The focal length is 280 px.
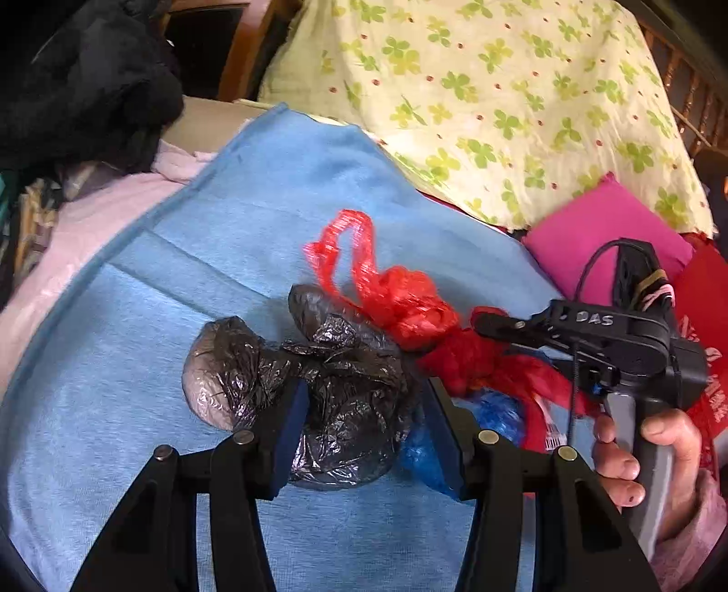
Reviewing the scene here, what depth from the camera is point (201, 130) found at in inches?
14.30

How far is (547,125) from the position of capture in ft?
2.015

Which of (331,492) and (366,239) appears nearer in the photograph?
(331,492)

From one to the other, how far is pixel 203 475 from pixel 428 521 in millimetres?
127

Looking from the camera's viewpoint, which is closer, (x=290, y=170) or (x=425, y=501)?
(x=425, y=501)

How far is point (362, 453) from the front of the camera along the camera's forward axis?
10.5 cm

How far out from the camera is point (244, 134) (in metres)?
0.350

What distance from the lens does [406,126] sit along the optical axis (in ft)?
1.976

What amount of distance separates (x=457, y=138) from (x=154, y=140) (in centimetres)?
76.8

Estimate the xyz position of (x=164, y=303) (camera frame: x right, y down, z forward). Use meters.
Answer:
(-0.138, -0.006, 0.159)

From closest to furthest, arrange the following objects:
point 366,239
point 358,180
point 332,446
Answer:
1. point 332,446
2. point 366,239
3. point 358,180

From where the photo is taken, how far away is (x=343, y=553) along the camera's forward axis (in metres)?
0.101

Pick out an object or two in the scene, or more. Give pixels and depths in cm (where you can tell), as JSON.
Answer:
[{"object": "pink cushion", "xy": [605, 227]}, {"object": "knotted red plastic bag", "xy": [404, 305], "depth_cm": 20.1}, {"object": "clover-print pillow", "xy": [500, 91], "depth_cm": 60.3}, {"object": "blue blanket", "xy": [227, 237], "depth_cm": 23.5}, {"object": "crumpled black plastic bag", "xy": [336, 391], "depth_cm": 11.4}, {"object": "blue plastic bag", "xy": [495, 410], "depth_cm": 12.4}]

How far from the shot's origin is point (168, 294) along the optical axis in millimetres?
166

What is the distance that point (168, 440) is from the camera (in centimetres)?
10.8

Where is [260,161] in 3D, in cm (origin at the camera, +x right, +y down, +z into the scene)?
(-15.3, -22.4, 35.2)

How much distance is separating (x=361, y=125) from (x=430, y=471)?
2.520 feet

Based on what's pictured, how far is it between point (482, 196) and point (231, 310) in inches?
29.54
